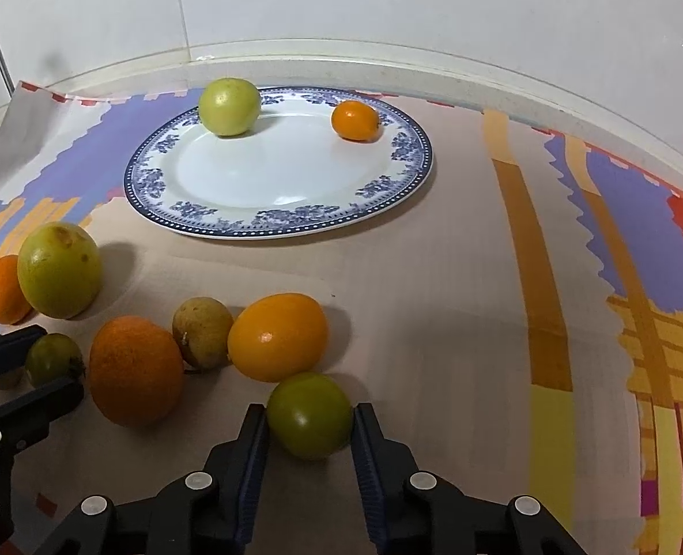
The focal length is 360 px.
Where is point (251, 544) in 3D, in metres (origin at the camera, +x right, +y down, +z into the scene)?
(-0.028, 0.089, 0.091)

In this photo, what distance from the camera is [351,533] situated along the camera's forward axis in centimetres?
9.6

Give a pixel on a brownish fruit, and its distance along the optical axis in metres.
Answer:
[202, 340], 0.122 metres

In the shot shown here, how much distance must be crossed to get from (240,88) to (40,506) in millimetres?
286

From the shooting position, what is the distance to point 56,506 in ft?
0.280

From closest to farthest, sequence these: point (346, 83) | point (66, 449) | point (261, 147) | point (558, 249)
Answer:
1. point (66, 449)
2. point (558, 249)
3. point (261, 147)
4. point (346, 83)

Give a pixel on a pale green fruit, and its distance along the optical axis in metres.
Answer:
(229, 106), 0.235 metres

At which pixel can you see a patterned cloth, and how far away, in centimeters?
(476, 297), 16.5 centimeters

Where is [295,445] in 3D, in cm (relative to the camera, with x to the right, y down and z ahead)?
(-1.4, 5.2, 10.1)

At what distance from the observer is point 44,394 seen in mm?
93

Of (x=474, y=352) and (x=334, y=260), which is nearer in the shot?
(x=474, y=352)

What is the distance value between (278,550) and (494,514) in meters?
0.072

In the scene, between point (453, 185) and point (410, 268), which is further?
point (453, 185)

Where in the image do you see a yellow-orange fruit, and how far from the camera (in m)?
(276, 337), 0.117 m

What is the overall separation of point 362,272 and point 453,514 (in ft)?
0.403

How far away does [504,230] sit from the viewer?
0.201m

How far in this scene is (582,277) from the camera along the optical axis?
181 mm

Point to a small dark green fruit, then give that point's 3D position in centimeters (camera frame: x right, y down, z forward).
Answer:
(52, 358), at (-11.6, 3.0, 10.5)

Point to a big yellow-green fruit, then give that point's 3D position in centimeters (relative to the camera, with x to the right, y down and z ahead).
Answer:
(59, 271), at (-12.8, -0.7, 12.5)

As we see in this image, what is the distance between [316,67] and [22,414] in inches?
13.73

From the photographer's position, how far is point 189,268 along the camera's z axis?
0.170m

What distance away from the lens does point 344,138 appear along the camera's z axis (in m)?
0.256

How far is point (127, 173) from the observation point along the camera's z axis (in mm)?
212
